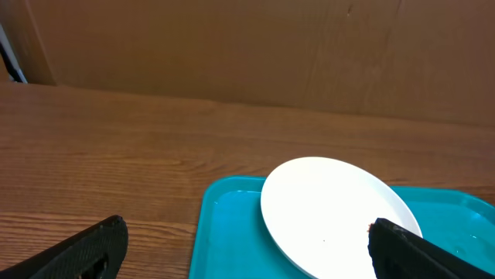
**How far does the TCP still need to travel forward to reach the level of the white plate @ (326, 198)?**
about 8.0 inches

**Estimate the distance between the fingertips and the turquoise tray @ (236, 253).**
about 7.5 inches

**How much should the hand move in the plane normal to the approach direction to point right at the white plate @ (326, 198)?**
4.2 inches to the right / 5.9 inches down

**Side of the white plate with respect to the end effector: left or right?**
right

